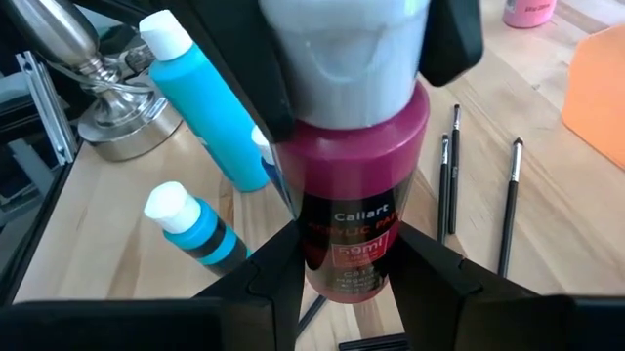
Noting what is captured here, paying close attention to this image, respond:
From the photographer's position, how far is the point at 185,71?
0.208m

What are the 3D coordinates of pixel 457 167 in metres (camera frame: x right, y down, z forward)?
(0.117, -0.007, 0.267)

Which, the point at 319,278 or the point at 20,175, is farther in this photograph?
the point at 20,175

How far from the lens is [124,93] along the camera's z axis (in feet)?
1.245

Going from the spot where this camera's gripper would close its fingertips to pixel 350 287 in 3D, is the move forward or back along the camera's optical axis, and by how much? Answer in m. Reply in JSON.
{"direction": "back", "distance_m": 0.017}

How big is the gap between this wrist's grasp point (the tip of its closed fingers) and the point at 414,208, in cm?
16.3

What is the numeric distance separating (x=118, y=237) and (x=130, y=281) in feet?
0.191

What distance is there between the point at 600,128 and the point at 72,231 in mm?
500

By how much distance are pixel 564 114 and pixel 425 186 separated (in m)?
0.133

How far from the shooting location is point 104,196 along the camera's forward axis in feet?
1.187

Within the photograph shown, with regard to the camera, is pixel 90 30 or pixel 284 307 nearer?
pixel 284 307

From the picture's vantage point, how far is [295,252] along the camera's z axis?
0.081 m

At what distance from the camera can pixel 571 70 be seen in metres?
0.239

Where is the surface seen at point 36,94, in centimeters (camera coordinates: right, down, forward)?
(-37.3, -10.8, 41.3)

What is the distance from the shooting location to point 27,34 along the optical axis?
0.997 feet

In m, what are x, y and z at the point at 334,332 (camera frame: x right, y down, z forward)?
(0.010, 0.108, 0.216)

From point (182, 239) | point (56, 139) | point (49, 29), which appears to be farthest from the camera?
point (56, 139)

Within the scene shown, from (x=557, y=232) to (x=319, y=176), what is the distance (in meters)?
0.234

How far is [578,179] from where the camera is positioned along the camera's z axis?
9.36 inches

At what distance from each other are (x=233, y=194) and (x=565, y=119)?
306 mm

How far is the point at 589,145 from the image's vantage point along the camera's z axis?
252 mm

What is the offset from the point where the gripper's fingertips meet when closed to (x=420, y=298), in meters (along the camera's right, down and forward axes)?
(0.014, 0.011, -0.034)

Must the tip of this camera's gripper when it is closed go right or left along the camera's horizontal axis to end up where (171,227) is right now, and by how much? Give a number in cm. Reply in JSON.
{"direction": "left", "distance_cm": 10.2}

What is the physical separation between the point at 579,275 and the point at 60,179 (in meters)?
0.545

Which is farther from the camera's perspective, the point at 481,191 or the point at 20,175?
the point at 20,175

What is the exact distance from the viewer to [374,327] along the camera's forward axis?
212mm

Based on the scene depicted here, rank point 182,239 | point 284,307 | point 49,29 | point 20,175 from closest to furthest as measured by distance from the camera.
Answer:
point 284,307
point 182,239
point 49,29
point 20,175
